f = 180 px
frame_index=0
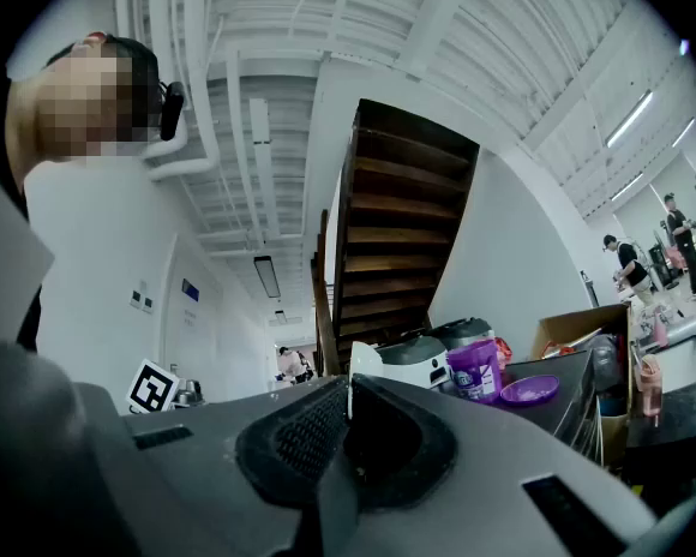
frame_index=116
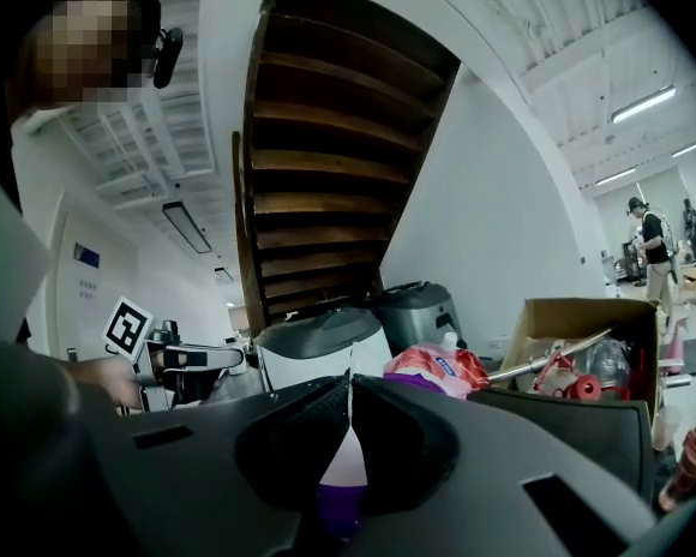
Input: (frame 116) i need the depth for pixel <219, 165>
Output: 44.9 in.
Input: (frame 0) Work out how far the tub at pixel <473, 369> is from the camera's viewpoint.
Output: 16.1 in.
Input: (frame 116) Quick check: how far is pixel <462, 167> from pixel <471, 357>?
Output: 51.4 in.
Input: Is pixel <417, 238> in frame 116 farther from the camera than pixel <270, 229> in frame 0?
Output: No.
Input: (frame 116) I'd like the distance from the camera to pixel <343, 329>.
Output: 25.4 in.
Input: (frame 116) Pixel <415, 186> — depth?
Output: 53.5 in.
